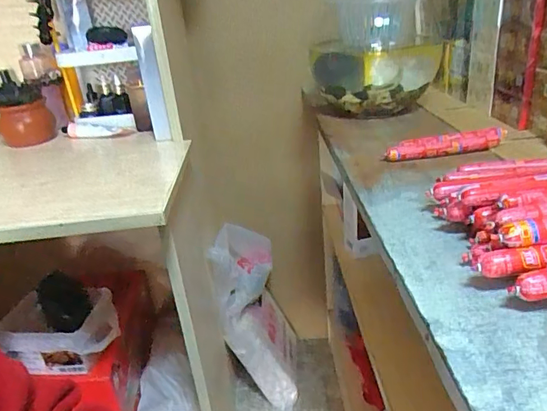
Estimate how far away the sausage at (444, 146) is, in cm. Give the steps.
Opposite edges: (383, 154), (505, 136)
Physical size ≈ 17.1 cm
Apparent size = √((505 - 383)² + (154 - 136)²) = 123 px
Focal length ≈ 450 px
Depth = focal length · physical size / apparent size = 450 · 17.1 / 123 = 62.6 cm
